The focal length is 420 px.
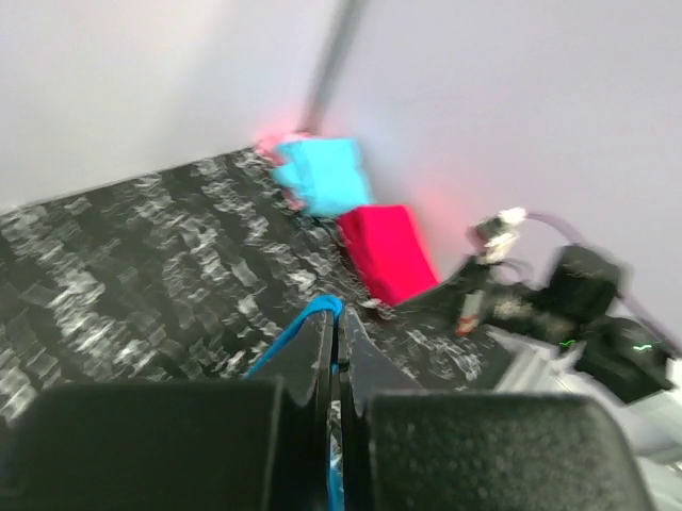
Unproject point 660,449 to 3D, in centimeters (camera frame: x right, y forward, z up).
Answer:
(54.1, 70.1, -32.4)

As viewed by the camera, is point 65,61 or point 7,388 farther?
point 65,61

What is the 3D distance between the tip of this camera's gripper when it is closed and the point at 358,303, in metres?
0.645

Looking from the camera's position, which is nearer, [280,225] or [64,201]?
[64,201]

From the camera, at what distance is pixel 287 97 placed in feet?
3.086

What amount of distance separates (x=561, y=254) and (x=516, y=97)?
0.393 meters

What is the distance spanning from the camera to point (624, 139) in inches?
24.48

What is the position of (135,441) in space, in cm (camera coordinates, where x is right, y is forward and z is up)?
(-1.6, 3.1, -1.4)

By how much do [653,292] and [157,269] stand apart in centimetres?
82.3

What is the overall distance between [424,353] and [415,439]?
0.772 metres

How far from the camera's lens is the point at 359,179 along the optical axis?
0.930m

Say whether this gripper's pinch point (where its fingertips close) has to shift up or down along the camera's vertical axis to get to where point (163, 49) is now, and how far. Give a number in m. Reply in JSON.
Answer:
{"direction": "up", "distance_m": 0.347}

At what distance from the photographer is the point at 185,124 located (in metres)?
0.787

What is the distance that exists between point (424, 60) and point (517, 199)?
31.6 cm

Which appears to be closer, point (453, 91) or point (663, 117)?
point (663, 117)

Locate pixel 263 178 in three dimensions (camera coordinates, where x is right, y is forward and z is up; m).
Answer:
(-0.174, 0.917, 0.179)

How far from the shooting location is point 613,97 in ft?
2.002

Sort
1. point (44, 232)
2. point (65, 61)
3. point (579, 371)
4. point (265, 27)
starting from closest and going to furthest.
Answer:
1. point (579, 371)
2. point (65, 61)
3. point (44, 232)
4. point (265, 27)

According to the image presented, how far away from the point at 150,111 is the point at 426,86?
50.6cm

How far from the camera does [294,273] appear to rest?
2.569 feet

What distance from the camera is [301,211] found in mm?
891

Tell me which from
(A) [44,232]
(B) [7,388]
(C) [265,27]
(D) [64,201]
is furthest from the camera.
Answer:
(C) [265,27]

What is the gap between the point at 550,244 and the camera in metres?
0.761

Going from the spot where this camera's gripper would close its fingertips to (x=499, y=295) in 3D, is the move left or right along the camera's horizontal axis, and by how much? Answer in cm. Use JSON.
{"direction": "right", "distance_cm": 17.8}

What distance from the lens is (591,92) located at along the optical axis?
0.625 meters

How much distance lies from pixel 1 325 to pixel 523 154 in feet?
2.764

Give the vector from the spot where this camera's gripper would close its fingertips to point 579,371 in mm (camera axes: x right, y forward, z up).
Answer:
(258, 297, -102)
